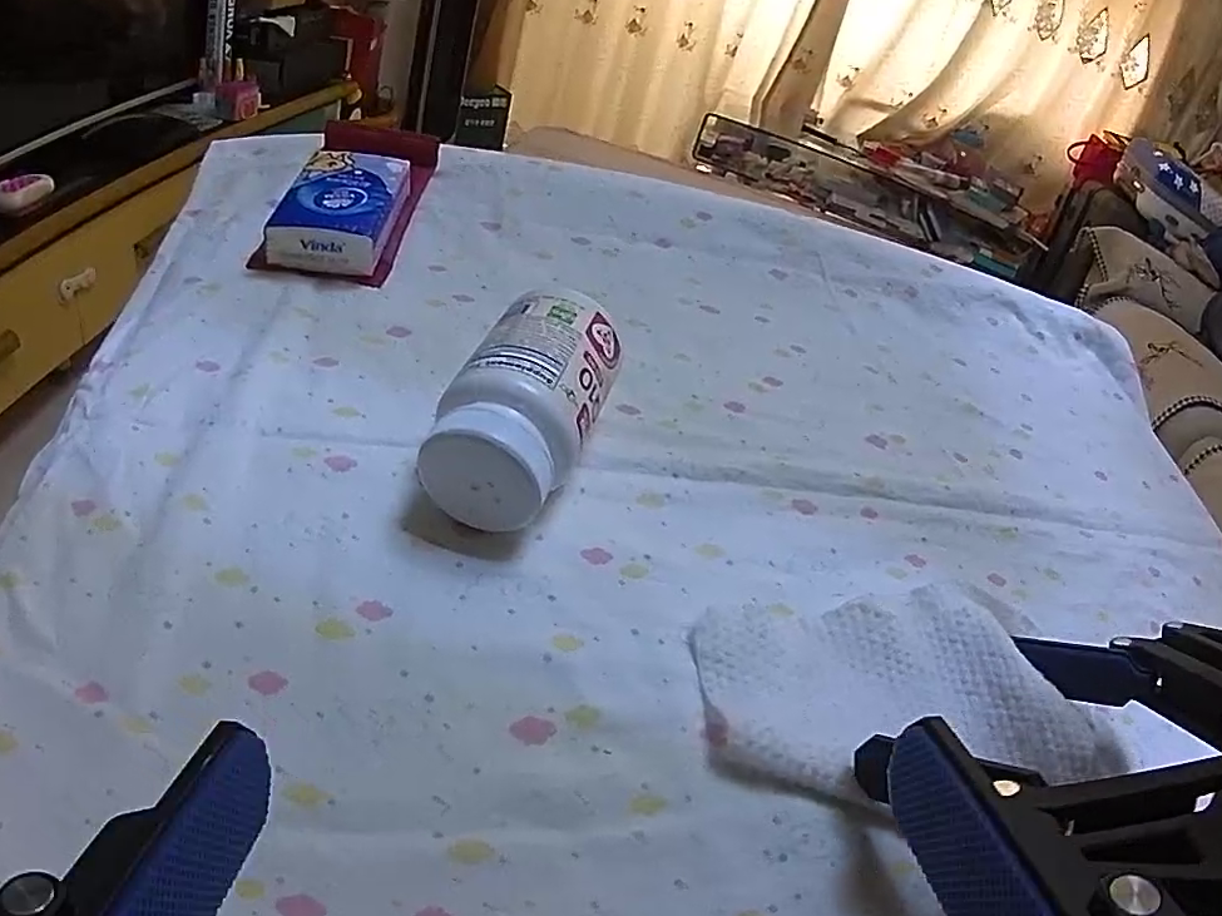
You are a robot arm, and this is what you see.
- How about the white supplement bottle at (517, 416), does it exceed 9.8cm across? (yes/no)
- No.
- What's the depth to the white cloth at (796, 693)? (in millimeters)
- 220mm, roughly.
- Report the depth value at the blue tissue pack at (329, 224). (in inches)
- 12.4in, roughly.
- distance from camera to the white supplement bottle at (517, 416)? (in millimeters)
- It's 223mm away.
